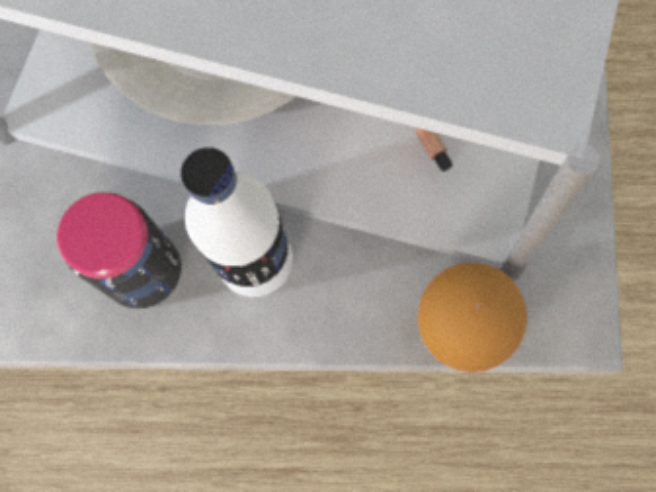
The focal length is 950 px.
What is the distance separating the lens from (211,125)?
2.595 feet

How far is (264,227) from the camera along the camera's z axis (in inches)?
24.96

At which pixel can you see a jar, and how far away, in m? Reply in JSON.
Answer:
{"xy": [118, 250], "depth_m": 0.657}

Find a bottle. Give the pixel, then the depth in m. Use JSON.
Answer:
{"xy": [235, 223], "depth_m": 0.609}

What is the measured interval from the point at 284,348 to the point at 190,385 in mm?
877

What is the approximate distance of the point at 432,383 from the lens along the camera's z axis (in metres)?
1.59

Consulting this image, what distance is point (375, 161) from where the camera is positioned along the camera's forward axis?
77.7 cm

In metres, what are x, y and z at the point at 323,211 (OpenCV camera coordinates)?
(-0.004, -0.028, 0.769)

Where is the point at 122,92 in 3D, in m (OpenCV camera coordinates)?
(-0.165, -0.124, 0.778)

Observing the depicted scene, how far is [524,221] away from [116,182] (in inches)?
13.22

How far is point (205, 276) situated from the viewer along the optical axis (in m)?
0.78

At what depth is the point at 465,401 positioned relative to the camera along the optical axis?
1577 mm

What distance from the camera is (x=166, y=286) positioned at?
29.53 inches

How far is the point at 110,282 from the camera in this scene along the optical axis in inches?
26.47
